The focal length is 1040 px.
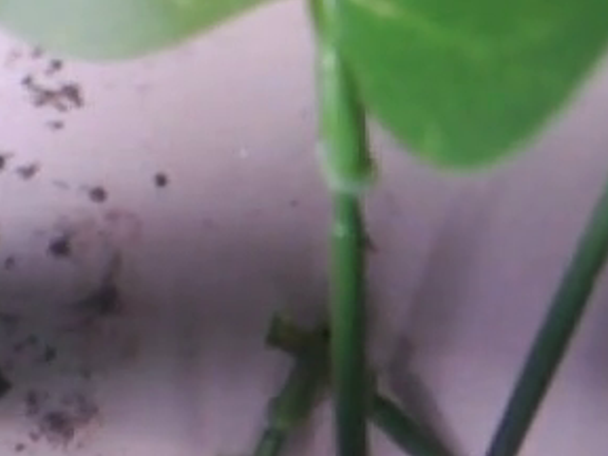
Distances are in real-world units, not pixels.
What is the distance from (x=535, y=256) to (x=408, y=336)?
1.8 centimetres

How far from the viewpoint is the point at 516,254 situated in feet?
0.400

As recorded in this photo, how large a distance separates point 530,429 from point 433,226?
32 mm

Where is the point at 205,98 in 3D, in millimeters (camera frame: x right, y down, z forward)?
(-11, -14, 111)

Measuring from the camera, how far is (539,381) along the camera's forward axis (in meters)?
0.132

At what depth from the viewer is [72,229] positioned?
12.0 cm

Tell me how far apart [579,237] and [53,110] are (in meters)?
0.061

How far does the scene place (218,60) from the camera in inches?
4.29

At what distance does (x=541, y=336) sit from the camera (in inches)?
5.05

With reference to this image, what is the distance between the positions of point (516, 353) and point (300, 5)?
51 millimetres

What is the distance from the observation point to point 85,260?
0.402ft

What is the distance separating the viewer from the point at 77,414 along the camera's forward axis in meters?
0.135

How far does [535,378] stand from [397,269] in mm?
23

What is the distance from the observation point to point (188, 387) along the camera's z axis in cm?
13.2

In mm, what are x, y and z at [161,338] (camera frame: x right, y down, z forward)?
(-17, 13, 128)

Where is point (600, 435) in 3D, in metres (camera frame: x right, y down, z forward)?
(0.036, 0.025, 0.136)

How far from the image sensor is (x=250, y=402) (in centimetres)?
13.4

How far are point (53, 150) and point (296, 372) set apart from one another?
0.041 meters
